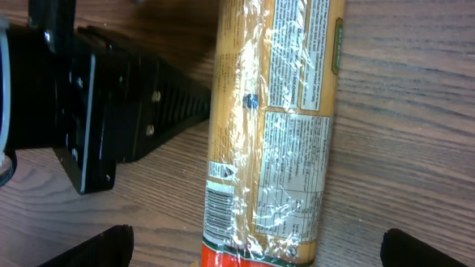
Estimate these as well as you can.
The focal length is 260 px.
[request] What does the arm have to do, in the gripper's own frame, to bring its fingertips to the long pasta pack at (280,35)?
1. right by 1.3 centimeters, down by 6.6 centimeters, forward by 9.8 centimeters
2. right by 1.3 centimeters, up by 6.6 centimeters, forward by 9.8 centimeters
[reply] 2
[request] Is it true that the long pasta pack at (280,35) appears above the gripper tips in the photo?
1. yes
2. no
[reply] 1
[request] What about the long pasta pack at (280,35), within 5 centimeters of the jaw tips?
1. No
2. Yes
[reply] 1
